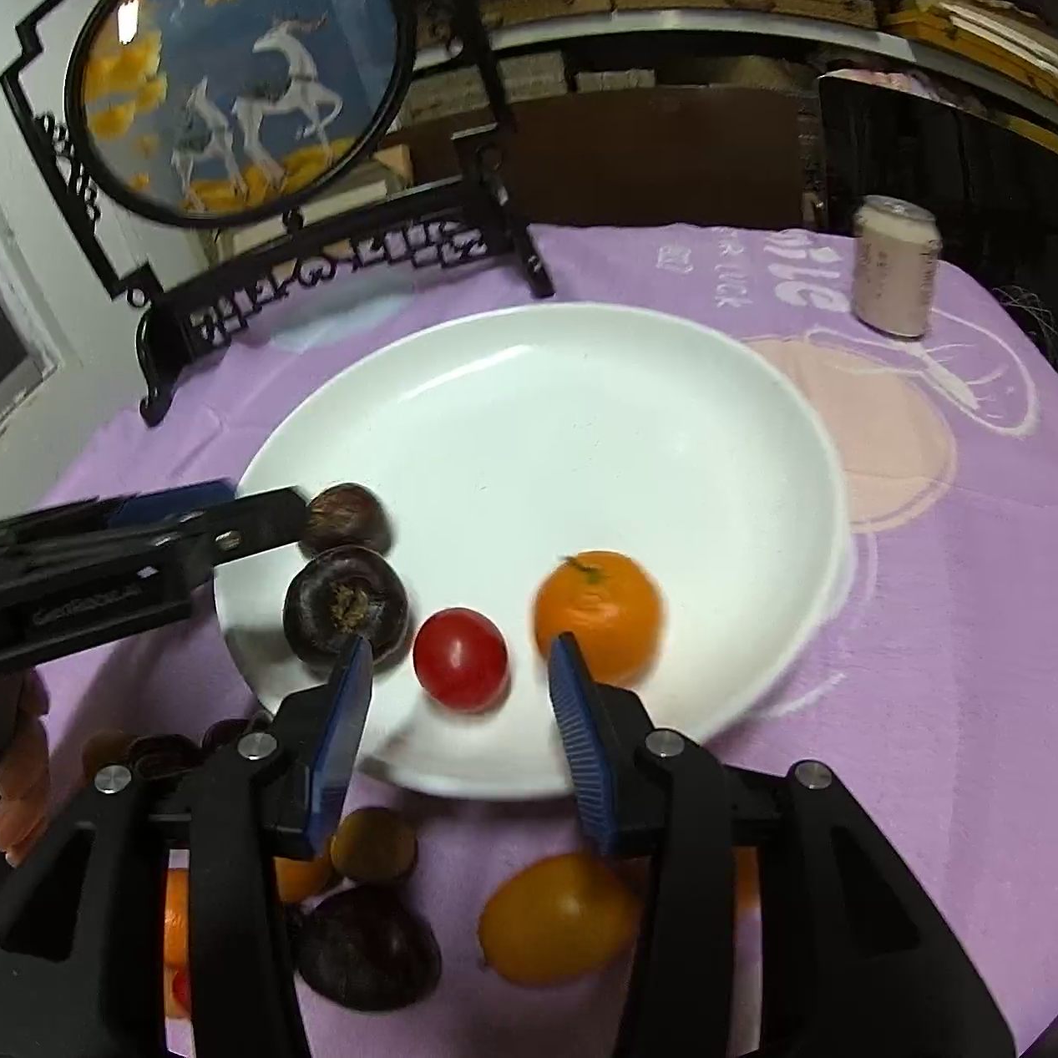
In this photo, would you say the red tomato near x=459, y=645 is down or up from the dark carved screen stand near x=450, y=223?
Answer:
down
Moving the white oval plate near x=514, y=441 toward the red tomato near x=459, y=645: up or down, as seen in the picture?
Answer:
down
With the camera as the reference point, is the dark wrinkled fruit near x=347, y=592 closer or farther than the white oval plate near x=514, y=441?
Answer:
closer
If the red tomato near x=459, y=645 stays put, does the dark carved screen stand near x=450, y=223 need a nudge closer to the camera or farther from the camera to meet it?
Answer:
closer
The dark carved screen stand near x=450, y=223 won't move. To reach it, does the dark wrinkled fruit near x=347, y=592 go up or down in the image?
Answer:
up
